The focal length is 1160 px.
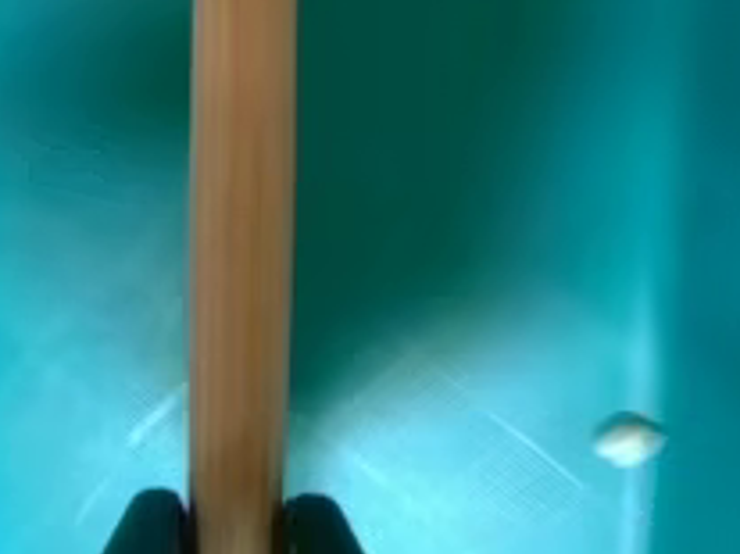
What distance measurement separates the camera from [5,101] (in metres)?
0.098

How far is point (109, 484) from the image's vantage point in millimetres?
116

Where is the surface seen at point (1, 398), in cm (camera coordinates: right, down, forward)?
(-3.6, 1.2, 11.2)

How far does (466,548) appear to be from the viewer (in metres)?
0.117

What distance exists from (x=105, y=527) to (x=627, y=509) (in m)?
0.051

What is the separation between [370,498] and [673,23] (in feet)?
0.173

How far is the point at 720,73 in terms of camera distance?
0.092 meters

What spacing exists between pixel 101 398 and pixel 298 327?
0.069ft

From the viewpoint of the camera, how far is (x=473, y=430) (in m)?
0.111

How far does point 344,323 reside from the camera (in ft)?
0.351

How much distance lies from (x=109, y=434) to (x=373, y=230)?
34mm

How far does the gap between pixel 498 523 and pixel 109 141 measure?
5.2 centimetres

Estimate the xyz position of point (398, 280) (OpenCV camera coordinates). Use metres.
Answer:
(0.002, 0.000, 0.105)

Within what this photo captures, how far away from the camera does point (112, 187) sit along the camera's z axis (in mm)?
102

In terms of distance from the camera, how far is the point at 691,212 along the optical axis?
0.099 metres

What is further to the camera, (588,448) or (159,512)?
(588,448)

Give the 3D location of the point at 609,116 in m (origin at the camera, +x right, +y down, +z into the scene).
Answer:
(0.019, -0.013, 0.097)

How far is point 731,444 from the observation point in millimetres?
105
